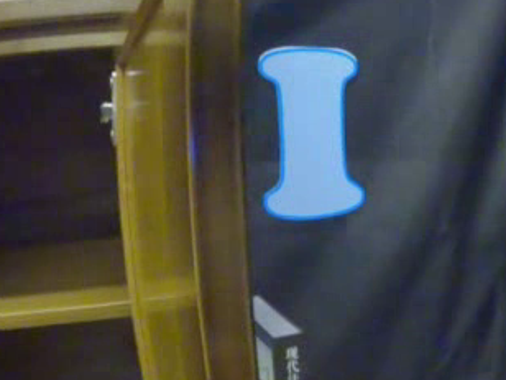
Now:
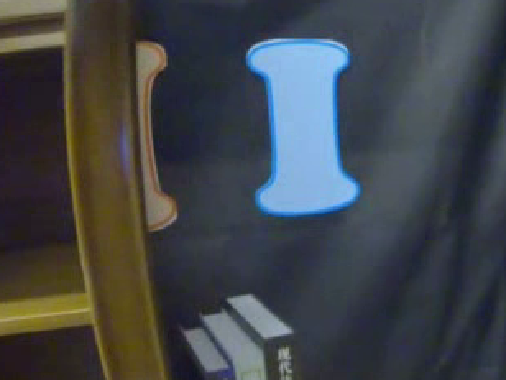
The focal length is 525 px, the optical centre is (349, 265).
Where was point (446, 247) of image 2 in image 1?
[446, 253]
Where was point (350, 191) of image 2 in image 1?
[355, 197]
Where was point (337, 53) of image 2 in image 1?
[346, 61]
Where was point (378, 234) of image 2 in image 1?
[381, 240]
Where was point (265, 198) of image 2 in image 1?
[273, 202]
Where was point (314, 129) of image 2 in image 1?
[322, 135]
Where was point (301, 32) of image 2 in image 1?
[311, 40]
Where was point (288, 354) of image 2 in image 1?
[295, 354]
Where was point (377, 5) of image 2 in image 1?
[384, 15]
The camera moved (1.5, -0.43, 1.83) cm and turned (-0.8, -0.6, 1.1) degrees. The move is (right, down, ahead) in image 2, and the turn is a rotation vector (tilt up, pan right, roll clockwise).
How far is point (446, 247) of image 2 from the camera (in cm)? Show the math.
Match in image 1: (446, 253)
Lens distortion: small
With the camera's turn undone = (446, 253) rotated by (0.8, 0.6, -1.1) degrees = (451, 244)
Disparity in x = 451 - 446 = 5 px, too small to triangulate
Depth by eye ≈ 92.9 cm
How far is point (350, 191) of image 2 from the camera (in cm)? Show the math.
Match in image 1: (355, 197)
Lens distortion: too large to triangulate
Depth by eye ≈ 85.2 cm
